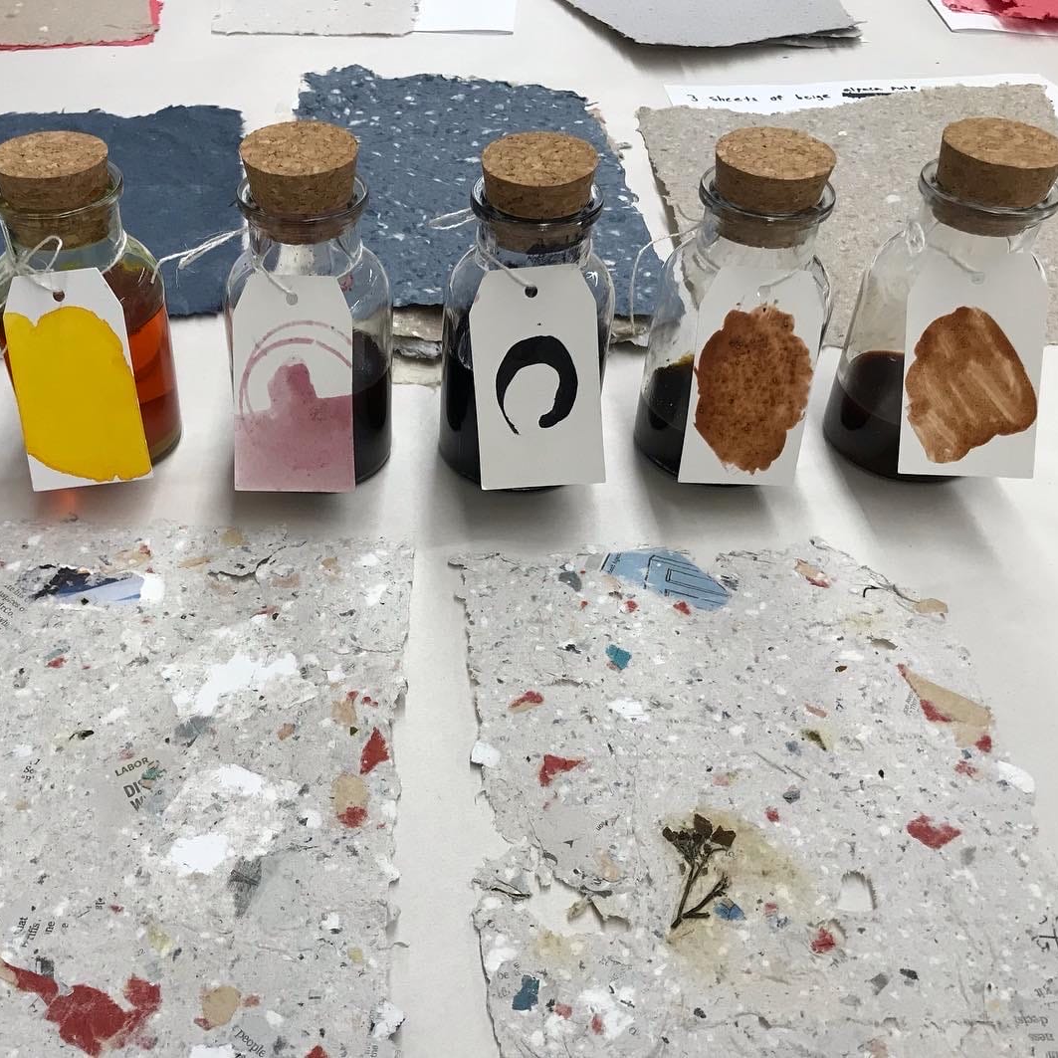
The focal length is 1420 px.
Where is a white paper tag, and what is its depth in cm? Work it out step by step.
Location: (537, 380)
Edge pixels: (531, 269), (543, 484)
Apparent size = √((543 − 531)² + (484 − 269)²) = 215 px
Real size ≈ 6.2 cm
Distance from the camera = focal length × real size / apparent size = 1420 × 6.2 / 215 = 40.9 cm
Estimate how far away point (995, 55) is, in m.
0.692
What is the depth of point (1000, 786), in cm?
36.7
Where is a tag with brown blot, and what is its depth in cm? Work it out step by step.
Location: (972, 370)
Edge pixels: (960, 474), (1000, 261)
Apparent size = √((1000 − 960)² + (474 − 261)²) = 217 px
Real size ≈ 6.4 cm
Distance from the camera = focal length × real size / apparent size = 1420 × 6.4 / 217 = 41.9 cm
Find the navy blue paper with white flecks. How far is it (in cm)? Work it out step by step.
Location: (446, 169)
Edge pixels: (300, 106), (658, 261)
Apparent size = √((658 − 300)² + (261 − 106)²) = 390 px
Real size ≈ 16.6 cm
Distance from the camera = focal length × real size / apparent size = 1420 × 16.6 / 390 = 60.4 cm
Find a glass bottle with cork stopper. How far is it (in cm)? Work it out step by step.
Location: (957, 233)
Edge pixels: (860, 465), (1018, 123)
Apparent size = √((1018 − 860)² + (465 − 123)²) = 377 px
Real size ≈ 11.0 cm
Distance from the camera = focal length × real size / apparent size = 1420 × 11.0 / 377 = 41.4 cm
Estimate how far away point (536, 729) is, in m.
0.378
